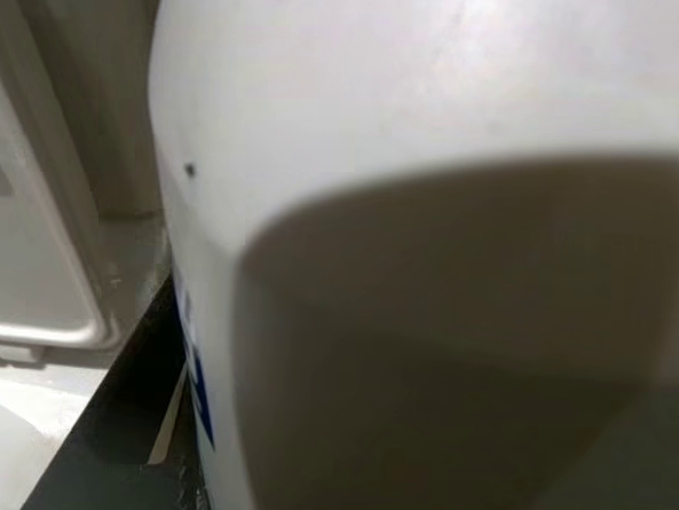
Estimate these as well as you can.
The spot at pixel (x=72, y=190) is at a depth of 30.2 cm.
For the spot at pixel (x=641, y=67) versus the spot at pixel (x=23, y=91), closer to the camera is the spot at pixel (x=641, y=67).
The spot at pixel (x=23, y=91) and the spot at pixel (x=52, y=80) are 2.0 cm apart.
The spot at pixel (x=52, y=80) is at a depth of 27.4 cm.
The vector from the spot at pixel (x=72, y=190) to the spot at pixel (x=641, y=67) has a length of 28.7 cm.
